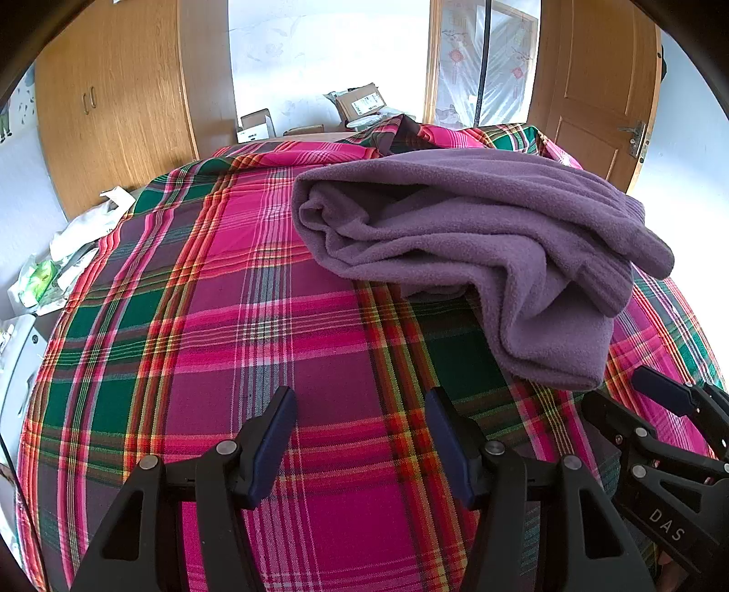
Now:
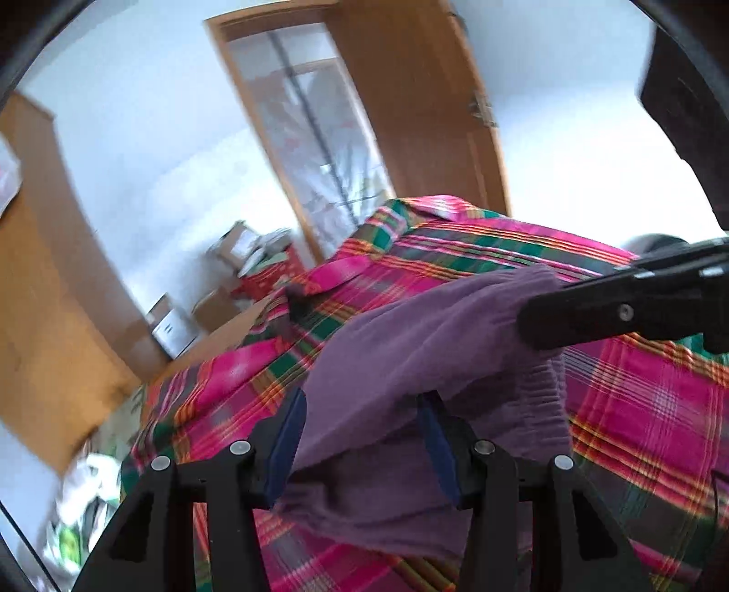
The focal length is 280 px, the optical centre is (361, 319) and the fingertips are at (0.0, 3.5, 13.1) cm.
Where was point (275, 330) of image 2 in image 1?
[375, 143]
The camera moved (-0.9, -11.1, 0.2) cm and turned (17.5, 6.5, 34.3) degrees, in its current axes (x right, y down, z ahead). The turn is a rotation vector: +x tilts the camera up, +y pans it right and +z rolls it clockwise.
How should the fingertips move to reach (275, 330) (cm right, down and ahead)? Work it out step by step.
Same point in image 1: (375, 143)
Lens distortion: too large to triangulate
Depth ≈ 36.2 cm
Right of the camera ≈ -11.5 cm
Down from the camera ≈ 1.4 cm
Offset = (right, down, depth) - fingertips = (-11.5, 1.4, 36.2) - (0.0, 3.5, 13.1) = (-11.5, -2.1, 23.1) cm
Between the fingers? no
